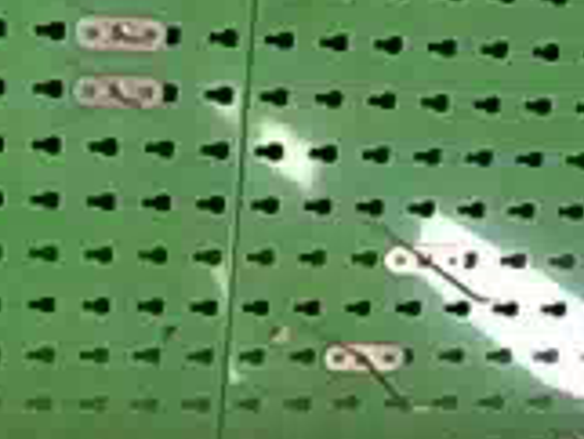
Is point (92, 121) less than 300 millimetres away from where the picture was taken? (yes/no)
No
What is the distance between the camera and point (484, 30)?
Roughly 77.3 centimetres.
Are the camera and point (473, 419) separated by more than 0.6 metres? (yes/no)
Yes
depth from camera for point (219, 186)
That's 74.3 centimetres.
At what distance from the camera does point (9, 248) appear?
Depth: 70.2 centimetres.
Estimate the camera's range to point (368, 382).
Estimated at 85.1 centimetres.
